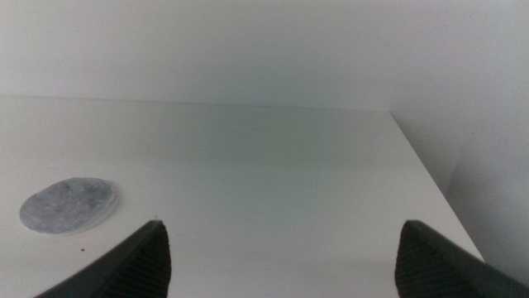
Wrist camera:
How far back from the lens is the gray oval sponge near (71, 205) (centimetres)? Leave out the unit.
38.6
